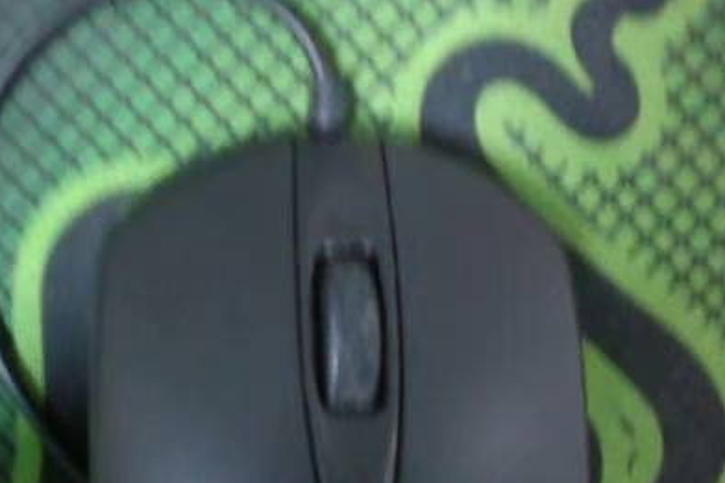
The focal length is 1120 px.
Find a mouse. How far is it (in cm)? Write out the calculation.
Pixel: (341, 450)
Endpoints: (89, 467), (587, 467)
Size in the image = 587 - 89 = 498 px
True size ~ 5.6 cm
Depth = focal length * true size / size in the image = 1120 * 5.6 / 498 = 12.6 cm
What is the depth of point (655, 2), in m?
0.146
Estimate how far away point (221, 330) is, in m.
0.127
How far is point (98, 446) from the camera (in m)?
0.127
